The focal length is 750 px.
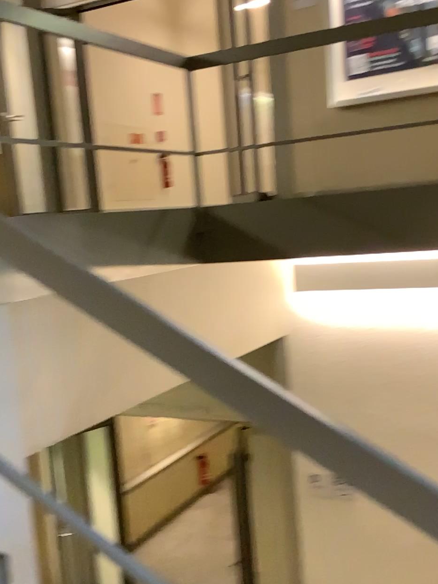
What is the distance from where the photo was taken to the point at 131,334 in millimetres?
1391

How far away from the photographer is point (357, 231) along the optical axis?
13.9 feet

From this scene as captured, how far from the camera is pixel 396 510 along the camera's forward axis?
50.8 inches

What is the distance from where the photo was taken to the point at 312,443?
4.36 ft

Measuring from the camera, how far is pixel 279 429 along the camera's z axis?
133cm

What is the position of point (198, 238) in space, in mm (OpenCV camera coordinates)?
(-117, -307, 4341)

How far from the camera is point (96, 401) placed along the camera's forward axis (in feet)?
13.8

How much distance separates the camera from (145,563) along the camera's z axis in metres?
1.55

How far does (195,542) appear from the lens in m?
1.57

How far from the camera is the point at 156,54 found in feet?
14.2

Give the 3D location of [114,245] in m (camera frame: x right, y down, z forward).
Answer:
(-0.51, -0.23, 3.67)

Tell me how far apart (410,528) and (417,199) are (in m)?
3.20

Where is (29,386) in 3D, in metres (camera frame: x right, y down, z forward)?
(-0.98, 0.49, 3.83)
